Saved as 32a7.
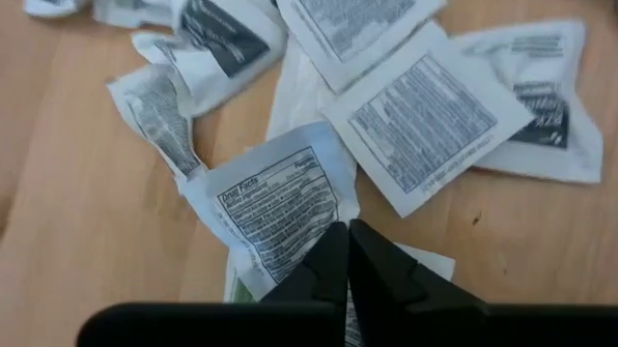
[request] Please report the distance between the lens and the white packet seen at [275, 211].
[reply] 11.9 centimeters
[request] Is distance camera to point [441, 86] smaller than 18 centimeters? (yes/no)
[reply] yes
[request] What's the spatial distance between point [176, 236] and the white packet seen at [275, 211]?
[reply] 4.6 centimeters
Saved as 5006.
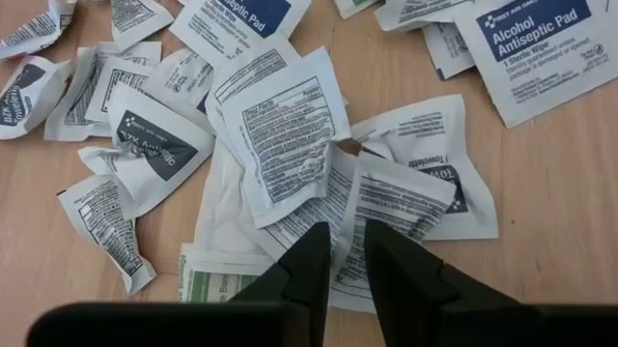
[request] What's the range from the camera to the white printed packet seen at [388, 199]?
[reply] 12.0 centimeters
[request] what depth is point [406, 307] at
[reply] 6.8 centimeters
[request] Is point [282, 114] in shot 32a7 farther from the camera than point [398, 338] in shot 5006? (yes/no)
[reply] yes
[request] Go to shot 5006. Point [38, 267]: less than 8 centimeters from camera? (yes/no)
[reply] no
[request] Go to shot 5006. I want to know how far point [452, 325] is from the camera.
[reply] 5.0 centimeters
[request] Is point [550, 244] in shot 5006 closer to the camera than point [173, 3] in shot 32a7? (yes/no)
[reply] yes
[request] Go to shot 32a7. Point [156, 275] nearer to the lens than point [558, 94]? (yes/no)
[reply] no
